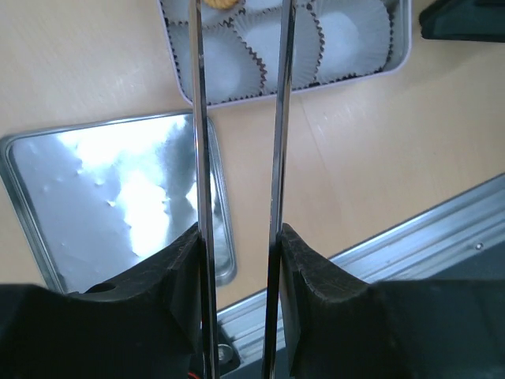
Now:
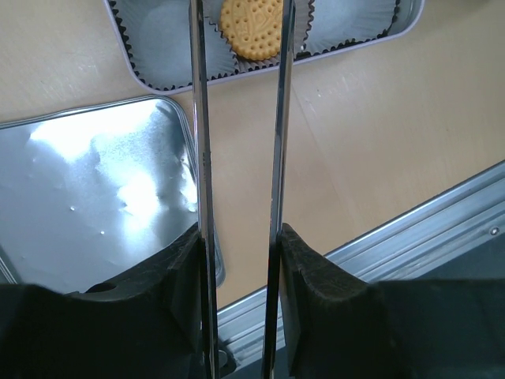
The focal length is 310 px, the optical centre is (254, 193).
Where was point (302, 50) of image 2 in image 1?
[313, 80]
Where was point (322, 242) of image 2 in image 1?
[324, 248]
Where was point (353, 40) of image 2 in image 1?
[354, 74]
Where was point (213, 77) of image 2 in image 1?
[241, 98]
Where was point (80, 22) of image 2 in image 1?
[136, 50]
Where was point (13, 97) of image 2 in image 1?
[75, 106]
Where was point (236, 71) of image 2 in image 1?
[260, 93]
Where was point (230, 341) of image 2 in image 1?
[235, 338]
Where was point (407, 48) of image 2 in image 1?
[400, 83]
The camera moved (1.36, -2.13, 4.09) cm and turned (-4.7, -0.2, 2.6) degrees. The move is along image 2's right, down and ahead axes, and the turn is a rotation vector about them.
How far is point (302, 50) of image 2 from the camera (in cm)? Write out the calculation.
Match in image 1: (313, 80)
Lens distortion: small
Corrected for the turn = (313, 80) rotated by (4.7, 0.2, -2.6) degrees = (310, 47)
Parallax in x = 310 - 302 = 8 px, too small to triangulate
Depth by eye ≈ 20.6 cm
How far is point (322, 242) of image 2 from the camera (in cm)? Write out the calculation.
Match in image 1: (324, 248)
Lens distortion: small
Corrected for the turn = (324, 248) rotated by (4.7, 0.2, -2.6) degrees = (326, 219)
Parallax in y = 219 - 242 = -23 px
Pixels from centre = 219 - 193 = 26 px
Depth = (focal length * move down - pixels from centre * move ahead) / parallax = (310 * (-2.13) - 26 * 4.09) / (-23) = (-660.3 - 106.34) / (-23) = -766.64 / (-23) = 33.3 cm
